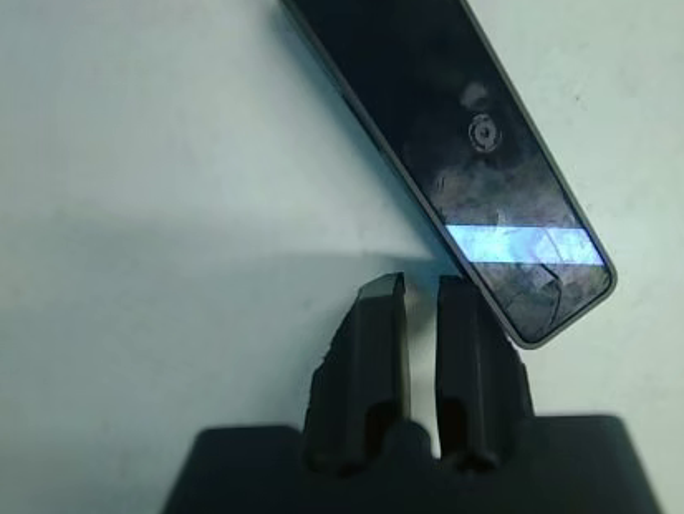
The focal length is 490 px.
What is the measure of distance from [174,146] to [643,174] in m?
0.104

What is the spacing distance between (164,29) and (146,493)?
3.98 inches

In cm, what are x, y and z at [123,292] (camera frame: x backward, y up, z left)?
(-11.3, -0.8, 4.6)

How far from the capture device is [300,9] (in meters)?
0.091

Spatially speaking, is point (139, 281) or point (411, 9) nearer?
point (411, 9)

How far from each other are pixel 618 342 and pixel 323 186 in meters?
0.084

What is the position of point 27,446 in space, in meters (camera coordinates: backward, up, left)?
(-0.118, -0.043, 0.070)

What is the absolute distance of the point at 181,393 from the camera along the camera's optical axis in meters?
0.117

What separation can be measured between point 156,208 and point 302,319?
3.7 cm

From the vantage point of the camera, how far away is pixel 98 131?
0.108 m

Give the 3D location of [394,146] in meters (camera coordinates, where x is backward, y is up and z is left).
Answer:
(-0.095, 0.021, -0.010)

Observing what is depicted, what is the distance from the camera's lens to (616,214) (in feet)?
0.367

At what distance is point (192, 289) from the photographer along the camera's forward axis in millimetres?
113

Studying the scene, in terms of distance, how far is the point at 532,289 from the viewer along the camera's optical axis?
10.1 centimetres

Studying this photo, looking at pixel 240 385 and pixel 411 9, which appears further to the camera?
pixel 240 385

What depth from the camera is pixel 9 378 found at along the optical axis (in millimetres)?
115

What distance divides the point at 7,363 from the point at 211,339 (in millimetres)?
42

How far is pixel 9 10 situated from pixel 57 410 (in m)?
0.080

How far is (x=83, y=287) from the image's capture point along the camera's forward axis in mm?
113

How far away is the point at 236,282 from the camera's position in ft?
0.371
